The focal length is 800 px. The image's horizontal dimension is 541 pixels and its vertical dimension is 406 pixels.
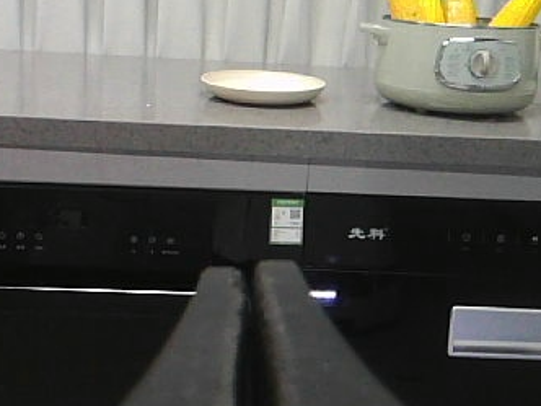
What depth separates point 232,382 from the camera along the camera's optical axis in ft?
0.290

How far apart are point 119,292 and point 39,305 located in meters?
0.103

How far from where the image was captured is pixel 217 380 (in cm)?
8.8

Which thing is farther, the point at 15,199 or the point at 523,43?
the point at 523,43

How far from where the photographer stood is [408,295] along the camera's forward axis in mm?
1139

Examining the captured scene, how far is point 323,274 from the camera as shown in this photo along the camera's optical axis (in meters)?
1.121

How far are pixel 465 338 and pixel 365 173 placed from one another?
0.279 m

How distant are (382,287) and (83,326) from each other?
40.2 cm

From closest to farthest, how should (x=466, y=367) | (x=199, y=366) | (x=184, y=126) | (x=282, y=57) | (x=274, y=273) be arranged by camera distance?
(x=199, y=366), (x=274, y=273), (x=184, y=126), (x=466, y=367), (x=282, y=57)

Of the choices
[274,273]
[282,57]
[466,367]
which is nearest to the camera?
[274,273]

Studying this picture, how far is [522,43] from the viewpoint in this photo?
3.744 feet

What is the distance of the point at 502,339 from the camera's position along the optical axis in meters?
1.168

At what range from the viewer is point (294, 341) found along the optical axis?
0.316 feet

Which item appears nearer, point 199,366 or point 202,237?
point 199,366

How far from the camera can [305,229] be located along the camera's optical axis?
43.30 inches

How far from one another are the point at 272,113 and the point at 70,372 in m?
0.440

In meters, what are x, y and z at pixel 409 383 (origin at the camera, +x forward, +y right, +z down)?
(1.180, 0.194, 0.251)

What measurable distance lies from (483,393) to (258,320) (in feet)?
3.786

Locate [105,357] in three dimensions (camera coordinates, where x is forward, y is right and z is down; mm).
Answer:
(1076, -216, 200)

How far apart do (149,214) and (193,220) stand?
0.188 feet

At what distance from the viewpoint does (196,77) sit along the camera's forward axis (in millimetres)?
1393

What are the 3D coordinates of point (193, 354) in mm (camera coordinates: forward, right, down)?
(95, -9, 17)
